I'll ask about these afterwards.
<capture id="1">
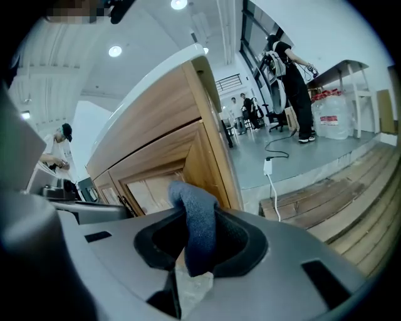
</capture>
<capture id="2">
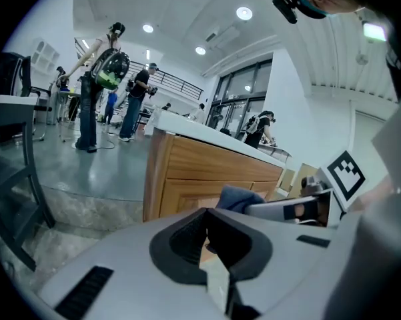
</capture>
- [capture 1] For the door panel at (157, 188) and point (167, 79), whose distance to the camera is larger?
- It's the door panel at (157, 188).
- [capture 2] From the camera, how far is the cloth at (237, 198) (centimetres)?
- I'd say 15.1 cm.
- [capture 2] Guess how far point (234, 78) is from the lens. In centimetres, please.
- 406.8 cm from the camera.
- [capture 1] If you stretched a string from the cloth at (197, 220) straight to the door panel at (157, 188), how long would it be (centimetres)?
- That's roughly 11.1 cm.
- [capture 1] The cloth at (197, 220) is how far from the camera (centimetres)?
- Roughly 7.6 cm from the viewpoint.
